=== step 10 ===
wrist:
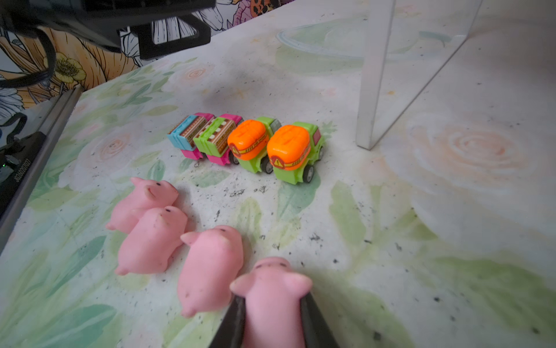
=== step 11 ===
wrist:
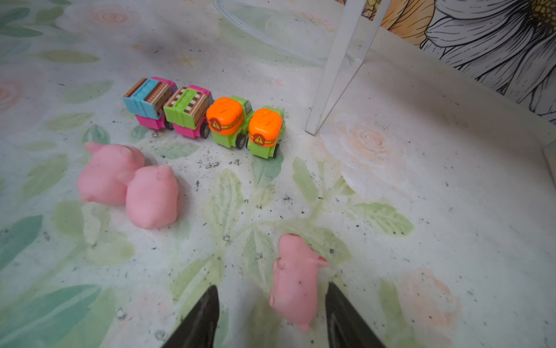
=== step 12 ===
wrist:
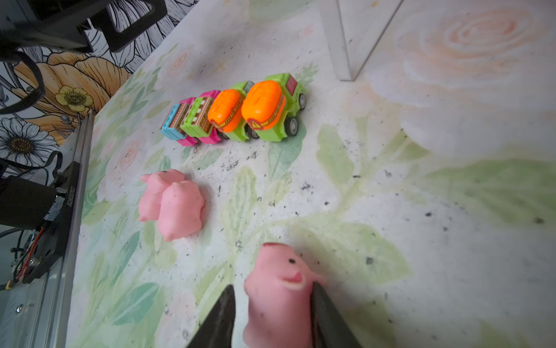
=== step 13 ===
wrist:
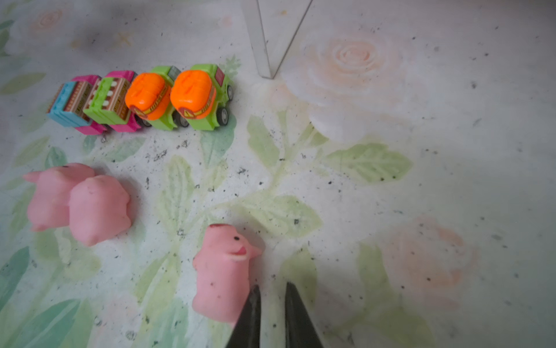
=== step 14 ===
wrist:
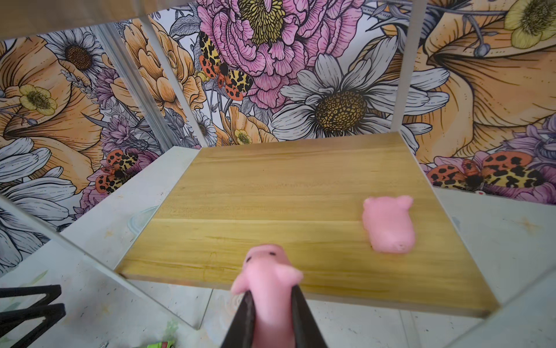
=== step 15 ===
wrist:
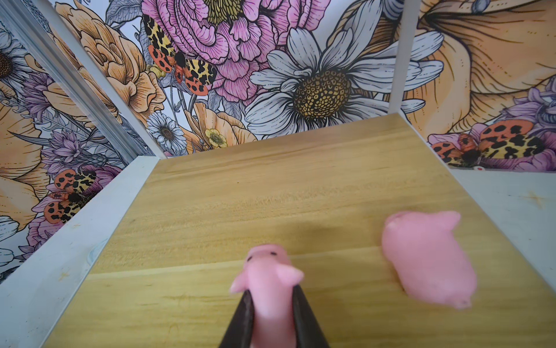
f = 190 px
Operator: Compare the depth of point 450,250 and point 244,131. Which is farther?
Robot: point 244,131
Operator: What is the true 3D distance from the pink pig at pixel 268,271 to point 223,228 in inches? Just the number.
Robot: 3.2
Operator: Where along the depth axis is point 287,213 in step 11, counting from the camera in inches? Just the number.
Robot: 6.3
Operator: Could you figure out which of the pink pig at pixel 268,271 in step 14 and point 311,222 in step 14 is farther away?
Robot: point 311,222 in step 14
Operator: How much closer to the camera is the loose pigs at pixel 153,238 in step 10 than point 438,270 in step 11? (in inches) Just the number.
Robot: 1.3
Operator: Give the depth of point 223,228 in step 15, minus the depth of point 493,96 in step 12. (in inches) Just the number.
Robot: 2.4
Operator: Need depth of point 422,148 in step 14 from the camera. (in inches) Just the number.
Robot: 14.8
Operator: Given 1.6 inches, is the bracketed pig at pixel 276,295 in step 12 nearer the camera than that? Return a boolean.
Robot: false
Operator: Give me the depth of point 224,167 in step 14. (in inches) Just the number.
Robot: 10.6
